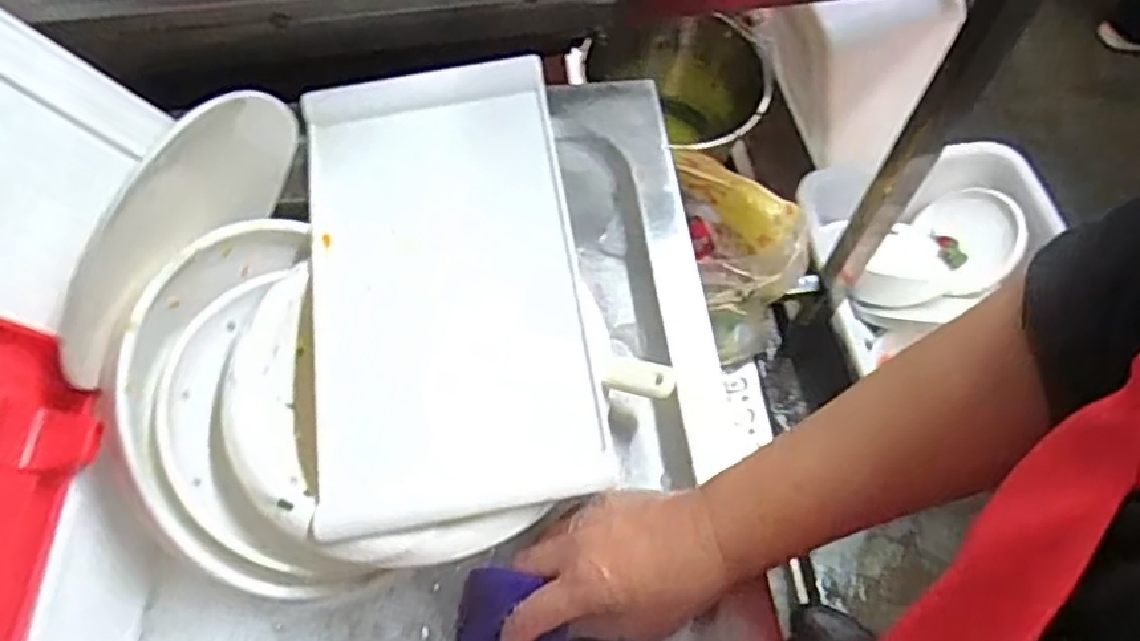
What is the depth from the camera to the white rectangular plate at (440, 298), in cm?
54.9
